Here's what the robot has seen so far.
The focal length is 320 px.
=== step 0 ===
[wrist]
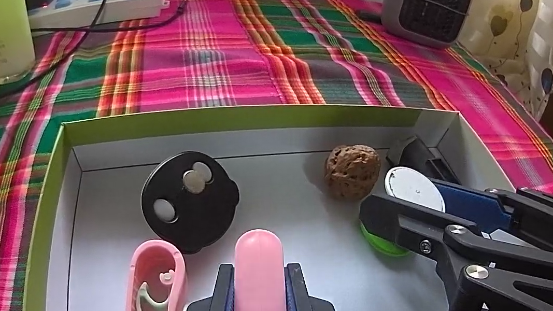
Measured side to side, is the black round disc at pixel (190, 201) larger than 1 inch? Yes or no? yes
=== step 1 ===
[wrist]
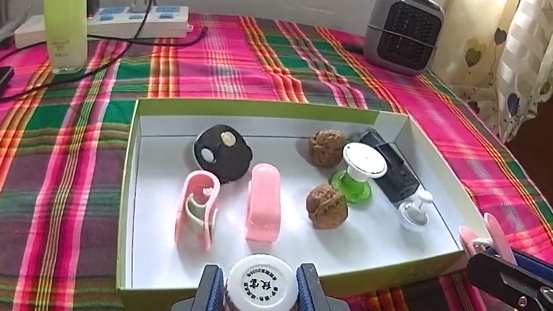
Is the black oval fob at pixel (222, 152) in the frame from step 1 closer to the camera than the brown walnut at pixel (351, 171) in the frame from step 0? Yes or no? no
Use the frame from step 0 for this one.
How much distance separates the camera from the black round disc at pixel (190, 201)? approximately 5.1 inches
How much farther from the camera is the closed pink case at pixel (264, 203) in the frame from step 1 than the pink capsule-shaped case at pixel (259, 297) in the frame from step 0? 3.2 inches
